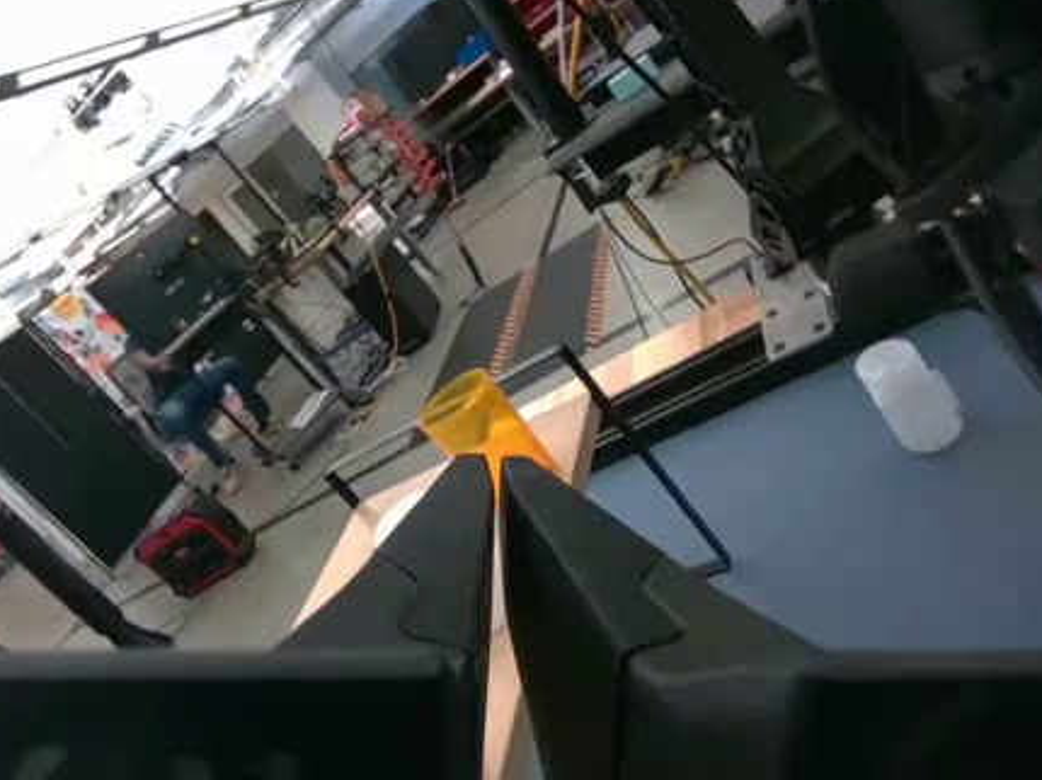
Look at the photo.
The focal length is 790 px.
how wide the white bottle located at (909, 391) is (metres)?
My estimate is 0.036 metres.

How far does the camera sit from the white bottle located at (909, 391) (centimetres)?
It's 42.5 centimetres away.

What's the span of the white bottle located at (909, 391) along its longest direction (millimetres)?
close to 67 millimetres

